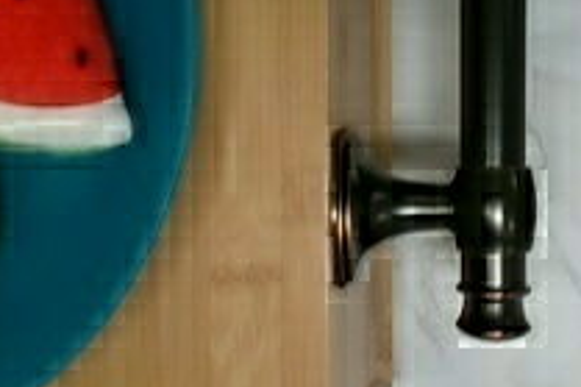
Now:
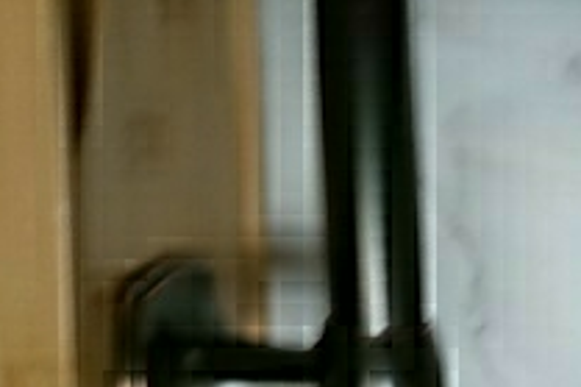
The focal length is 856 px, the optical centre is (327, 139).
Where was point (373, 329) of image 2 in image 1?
[493, 166]
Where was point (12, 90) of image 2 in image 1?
[294, 7]
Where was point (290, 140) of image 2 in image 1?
[408, 58]
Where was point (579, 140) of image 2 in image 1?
out of view
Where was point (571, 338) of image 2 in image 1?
out of view
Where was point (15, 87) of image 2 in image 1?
[295, 5]
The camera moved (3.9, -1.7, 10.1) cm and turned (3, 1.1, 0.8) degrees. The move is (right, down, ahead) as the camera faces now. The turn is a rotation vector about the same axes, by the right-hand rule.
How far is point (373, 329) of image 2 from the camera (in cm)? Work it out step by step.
In image 1: (493, 166)
Lens distortion: small
Without the rotation = (493, 166) rotated by (-3, -1.1, -0.8) degrees = (477, 209)
Shift in y = 209 − 329 = -120 px
Pixels from centre = 209 − 139 = 70 px
Depth = (focal length × move down − pixels from centre × move ahead) ÷ shift = (856 × (-1.7) − 70 × 10.1) ÷ (-120) = (-1455.2 − 707) ÷ (-120) = -2162.2 ÷ (-120) = 18.0 cm
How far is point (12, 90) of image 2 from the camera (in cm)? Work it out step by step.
In image 1: (294, 7)
Lens distortion: small
Without the rotation = (294, 7) rotated by (-3, -1.1, -0.8) degrees = (276, 53)
Shift in x = 276 − 12 = 264 px
Pixels from centre = 276 − 327 = -51 px
Depth = (focal length × move right − pixels from centre × move ahead) ÷ shift = (856 × 3.9 − (-51) × 10.1) ÷ 264 = (3338.4 − (-515.1)) ÷ 264 = 3853.5 ÷ 264 = 14.6 cm
